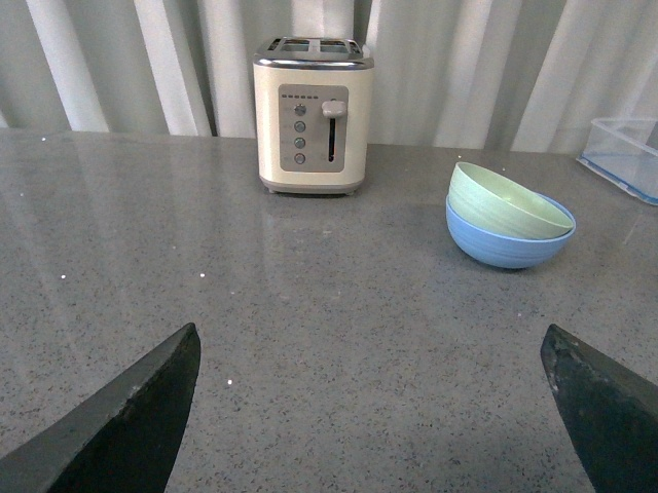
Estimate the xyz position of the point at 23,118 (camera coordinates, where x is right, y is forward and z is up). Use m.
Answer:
(-0.602, 0.800, 0.264)

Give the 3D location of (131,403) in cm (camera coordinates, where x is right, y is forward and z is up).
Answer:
(-3.4, 7.1, -2.6)

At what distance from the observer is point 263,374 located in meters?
0.316

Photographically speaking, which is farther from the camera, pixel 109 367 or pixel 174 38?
pixel 174 38

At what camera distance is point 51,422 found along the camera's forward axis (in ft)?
0.900

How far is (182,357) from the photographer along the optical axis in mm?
88

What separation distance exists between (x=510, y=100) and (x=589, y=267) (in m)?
0.433

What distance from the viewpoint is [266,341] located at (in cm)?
34.4

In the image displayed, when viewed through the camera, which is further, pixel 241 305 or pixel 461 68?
pixel 461 68

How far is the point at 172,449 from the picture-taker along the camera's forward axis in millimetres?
86

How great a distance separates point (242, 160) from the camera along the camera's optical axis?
69.4 centimetres

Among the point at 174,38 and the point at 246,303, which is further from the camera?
the point at 174,38

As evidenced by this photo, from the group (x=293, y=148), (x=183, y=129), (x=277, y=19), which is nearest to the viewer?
(x=293, y=148)

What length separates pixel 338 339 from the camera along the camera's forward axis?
350 mm

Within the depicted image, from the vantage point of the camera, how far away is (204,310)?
1.225 feet

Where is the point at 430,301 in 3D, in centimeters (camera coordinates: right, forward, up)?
(9.8, 39.7, -4.7)

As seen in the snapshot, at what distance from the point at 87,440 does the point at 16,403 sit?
298mm

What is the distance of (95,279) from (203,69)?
49.5cm

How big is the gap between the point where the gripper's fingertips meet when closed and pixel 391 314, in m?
0.284

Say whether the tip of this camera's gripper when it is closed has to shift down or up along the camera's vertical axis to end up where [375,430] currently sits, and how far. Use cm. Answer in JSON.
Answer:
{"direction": "down", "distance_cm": 10.0}

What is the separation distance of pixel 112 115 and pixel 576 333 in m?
0.841

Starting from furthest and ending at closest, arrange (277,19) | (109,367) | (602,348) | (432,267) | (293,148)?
1. (277,19)
2. (293,148)
3. (432,267)
4. (602,348)
5. (109,367)

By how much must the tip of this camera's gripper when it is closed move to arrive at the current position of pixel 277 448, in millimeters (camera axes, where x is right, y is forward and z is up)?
(-42, 163, -106)

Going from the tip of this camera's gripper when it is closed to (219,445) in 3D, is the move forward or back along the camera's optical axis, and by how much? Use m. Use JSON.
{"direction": "forward", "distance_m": 0.164}

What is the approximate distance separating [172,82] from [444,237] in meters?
0.560

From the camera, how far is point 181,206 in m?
0.545

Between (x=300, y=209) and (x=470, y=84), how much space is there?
40.9cm
